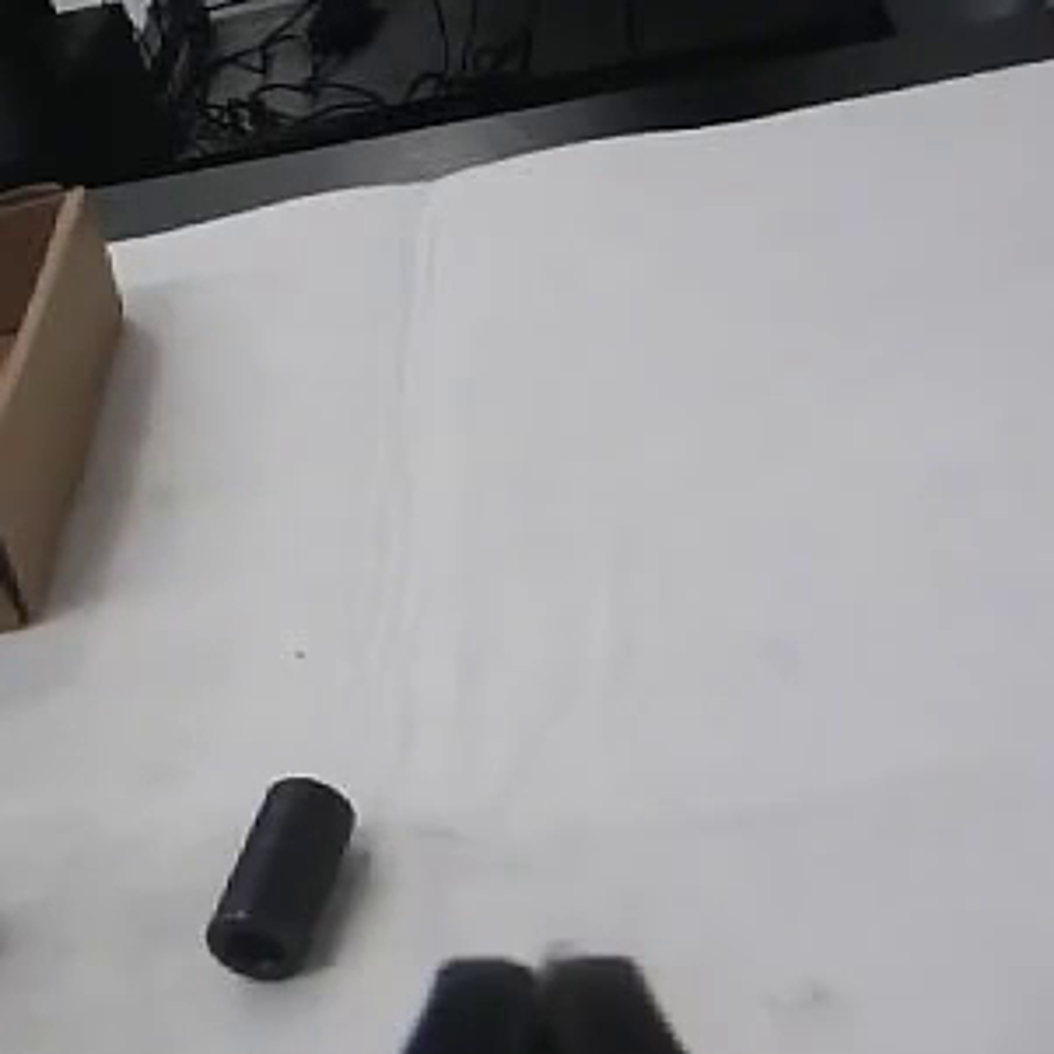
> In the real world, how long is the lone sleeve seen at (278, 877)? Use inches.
about 1.5 inches
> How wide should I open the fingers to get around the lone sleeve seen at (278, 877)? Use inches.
about 0.8 inches
